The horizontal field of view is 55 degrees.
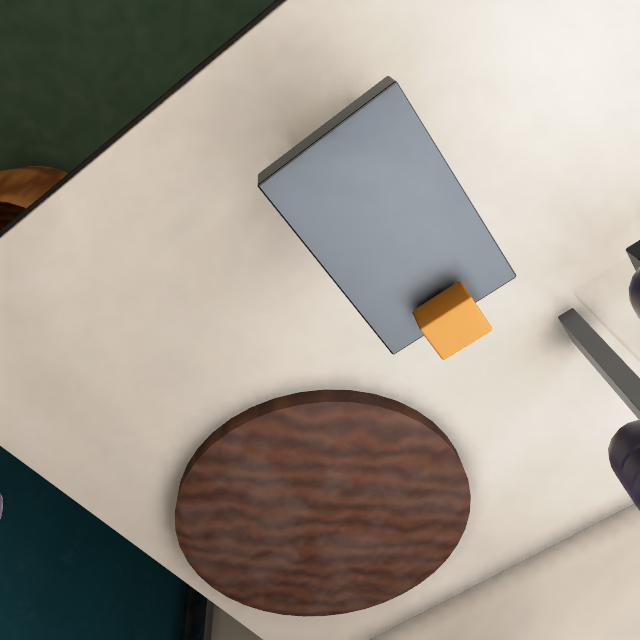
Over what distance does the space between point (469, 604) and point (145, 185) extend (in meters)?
0.850

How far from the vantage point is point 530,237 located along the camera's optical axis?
0.744 metres

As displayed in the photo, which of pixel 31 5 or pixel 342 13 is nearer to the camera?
pixel 342 13

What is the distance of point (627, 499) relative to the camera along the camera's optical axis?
981mm

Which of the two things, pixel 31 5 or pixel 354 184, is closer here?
pixel 354 184

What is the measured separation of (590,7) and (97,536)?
1.822 m

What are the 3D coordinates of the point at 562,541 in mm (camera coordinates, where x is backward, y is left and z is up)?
(-1013, -402, -367)

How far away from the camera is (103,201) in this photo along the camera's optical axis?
68.0cm

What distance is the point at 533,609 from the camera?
962mm

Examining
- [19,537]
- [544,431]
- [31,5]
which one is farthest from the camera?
[19,537]

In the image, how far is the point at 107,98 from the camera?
1495 millimetres

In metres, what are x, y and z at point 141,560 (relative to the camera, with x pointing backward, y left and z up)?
(-1.942, 0.567, -0.764)

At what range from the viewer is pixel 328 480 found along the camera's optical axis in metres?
0.863

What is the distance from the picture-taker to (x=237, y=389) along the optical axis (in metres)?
0.817

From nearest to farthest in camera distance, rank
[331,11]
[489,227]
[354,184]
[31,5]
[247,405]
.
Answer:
1. [354,184]
2. [331,11]
3. [489,227]
4. [247,405]
5. [31,5]

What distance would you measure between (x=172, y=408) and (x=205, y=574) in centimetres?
29.6

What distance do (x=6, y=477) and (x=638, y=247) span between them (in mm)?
1674

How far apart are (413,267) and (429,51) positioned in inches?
10.27

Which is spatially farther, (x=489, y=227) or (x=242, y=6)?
(x=242, y=6)

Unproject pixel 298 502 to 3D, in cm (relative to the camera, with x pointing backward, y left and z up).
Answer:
(-87.9, 3.1, -26.2)

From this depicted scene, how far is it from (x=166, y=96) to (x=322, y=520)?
61.2 centimetres

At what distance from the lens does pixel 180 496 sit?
0.862 metres

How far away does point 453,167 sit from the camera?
0.694m
